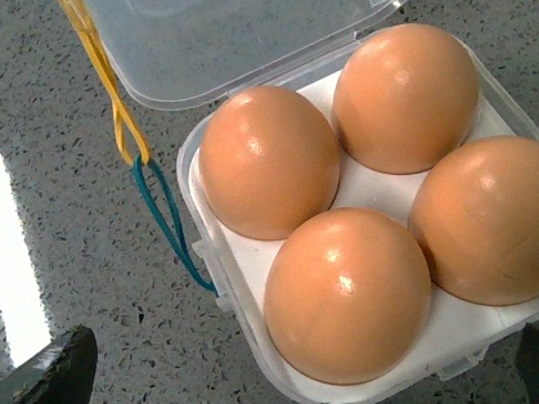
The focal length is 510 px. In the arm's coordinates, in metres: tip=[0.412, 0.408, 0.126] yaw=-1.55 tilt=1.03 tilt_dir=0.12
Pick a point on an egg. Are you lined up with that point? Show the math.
Egg: at (347, 293)
Going straight down, the gripper lands at: (305, 377)
Error right in the image: about 0.011 m
Error up in the image: about 0.015 m
Image right, in the arm's axes = (cos(yaw), sin(yaw)) = (cos(-1.55), sin(-1.55)) = (0.021, -1.000)
Image up, in the arm's axes = (-sin(yaw), cos(yaw)) = (1.000, 0.021)
Move = error right * image right + error up * image up = 0.011 * (0.021, -1.000) + 0.015 * (1.000, 0.021) = (0.015, -0.011) m
Target = tip + move = (0.412, 0.408) + (0.015, -0.011) = (0.427, 0.397) m
Distance to move = sqrt(0.015^2 + (-0.011)^2) = 0.019 m
Lined up (within 0.02 m)? 0.019 < 0.02, so yes
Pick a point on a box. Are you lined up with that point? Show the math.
Box: at (465, 336)
Going straight down, the gripper lands at: (305, 377)
Error right in the image: about 0.041 m
Error up in the image: about 0.011 m
Image right, in the arm's axes = (cos(yaw), sin(yaw)) = (cos(-1.55), sin(-1.55)) = (0.021, -1.000)
Image up, in the arm's axes = (-sin(yaw), cos(yaw)) = (1.000, 0.021)
Move = error right * image right + error up * image up = 0.041 * (0.021, -1.000) + 0.011 * (1.000, 0.021) = (0.012, -0.041) m
Target = tip + move = (0.412, 0.408) + (0.012, -0.041) = (0.424, 0.367) m
Distance to move = sqrt(0.012^2 + (-0.041)^2) = 0.043 m
Lined up (within 0.02 m)? 0.043 >= 0.02, so no
